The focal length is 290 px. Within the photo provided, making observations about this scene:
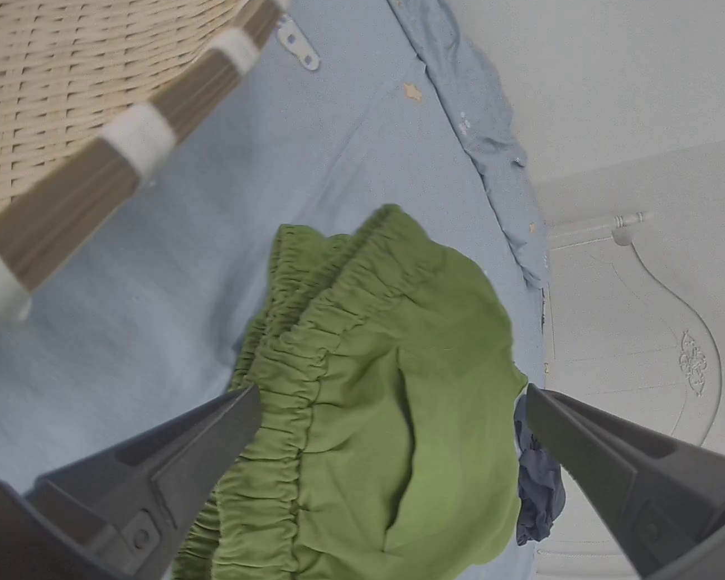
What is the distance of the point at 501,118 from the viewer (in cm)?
53.2

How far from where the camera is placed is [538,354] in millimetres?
856

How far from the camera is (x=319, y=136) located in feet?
0.56

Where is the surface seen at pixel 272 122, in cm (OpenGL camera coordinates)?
(-5.2, 9.0, -14.1)

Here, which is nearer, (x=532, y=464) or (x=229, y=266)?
(x=229, y=266)

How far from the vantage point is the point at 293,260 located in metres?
0.13

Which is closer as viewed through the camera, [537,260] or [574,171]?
[537,260]

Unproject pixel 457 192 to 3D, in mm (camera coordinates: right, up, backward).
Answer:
(134, 138, -381)

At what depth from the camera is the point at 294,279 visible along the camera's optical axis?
13.0 cm

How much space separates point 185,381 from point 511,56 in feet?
5.31

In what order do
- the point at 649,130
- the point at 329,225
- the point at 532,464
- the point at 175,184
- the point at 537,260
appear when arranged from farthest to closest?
the point at 649,130, the point at 537,260, the point at 532,464, the point at 329,225, the point at 175,184

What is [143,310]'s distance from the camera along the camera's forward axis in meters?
0.09

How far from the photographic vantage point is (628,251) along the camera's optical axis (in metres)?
0.92

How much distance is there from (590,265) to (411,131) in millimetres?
1189

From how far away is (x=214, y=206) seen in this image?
0.11 metres

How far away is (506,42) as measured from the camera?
935 mm

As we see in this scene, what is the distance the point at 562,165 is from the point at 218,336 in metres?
1.93

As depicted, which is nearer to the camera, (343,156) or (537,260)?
(343,156)

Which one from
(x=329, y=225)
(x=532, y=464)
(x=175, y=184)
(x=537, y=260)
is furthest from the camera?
(x=537, y=260)

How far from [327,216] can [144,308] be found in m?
0.11

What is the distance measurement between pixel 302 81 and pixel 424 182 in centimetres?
17.1

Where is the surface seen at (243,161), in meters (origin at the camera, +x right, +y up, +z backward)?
(-0.058, 0.060, -0.126)

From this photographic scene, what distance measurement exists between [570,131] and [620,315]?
104.4 cm
